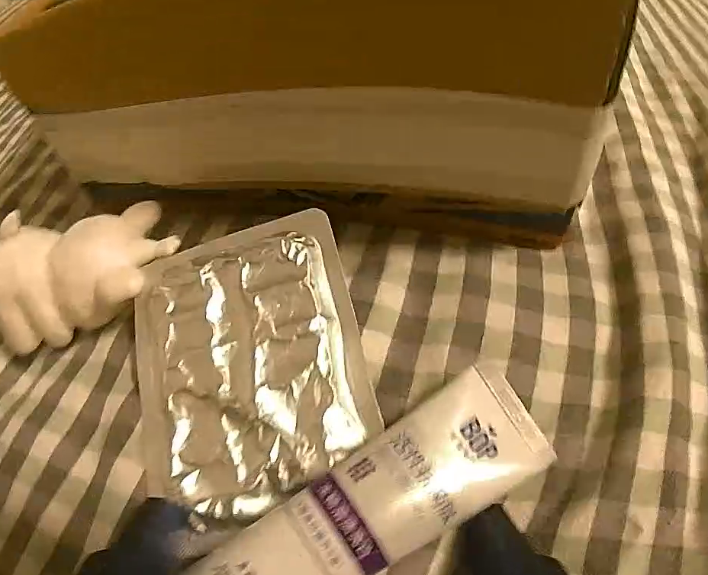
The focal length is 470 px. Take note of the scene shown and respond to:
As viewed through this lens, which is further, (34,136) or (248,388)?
(34,136)

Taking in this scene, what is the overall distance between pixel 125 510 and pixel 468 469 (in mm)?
86

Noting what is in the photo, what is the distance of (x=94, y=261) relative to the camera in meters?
0.136

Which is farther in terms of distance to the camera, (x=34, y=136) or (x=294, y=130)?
(x=34, y=136)

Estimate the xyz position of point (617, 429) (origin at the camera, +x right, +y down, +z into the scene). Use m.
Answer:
(0.072, 0.035, 0.108)

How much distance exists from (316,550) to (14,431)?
114mm

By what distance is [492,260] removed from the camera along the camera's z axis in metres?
0.152

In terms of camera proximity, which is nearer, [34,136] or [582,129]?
[582,129]

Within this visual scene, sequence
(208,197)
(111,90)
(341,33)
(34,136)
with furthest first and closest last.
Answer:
(34,136) → (208,197) → (111,90) → (341,33)

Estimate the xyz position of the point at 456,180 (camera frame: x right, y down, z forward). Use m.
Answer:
(0.032, -0.034, 0.141)

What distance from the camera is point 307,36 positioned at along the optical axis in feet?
0.358

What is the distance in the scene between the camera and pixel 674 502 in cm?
8.9

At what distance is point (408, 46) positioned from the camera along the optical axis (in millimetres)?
106

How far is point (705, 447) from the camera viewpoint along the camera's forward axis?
3.79 inches

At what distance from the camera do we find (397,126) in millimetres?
128

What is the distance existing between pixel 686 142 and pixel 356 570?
23.1 centimetres

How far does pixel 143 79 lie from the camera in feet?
0.417

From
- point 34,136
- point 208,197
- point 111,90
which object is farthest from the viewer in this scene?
point 34,136

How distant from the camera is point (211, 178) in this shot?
160 mm

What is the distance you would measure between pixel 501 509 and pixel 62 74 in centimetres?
18.5

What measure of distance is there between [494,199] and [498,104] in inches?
1.42

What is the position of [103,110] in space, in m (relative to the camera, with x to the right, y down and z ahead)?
(-0.084, -0.066, 0.139)

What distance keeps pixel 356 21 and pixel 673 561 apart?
0.151 meters
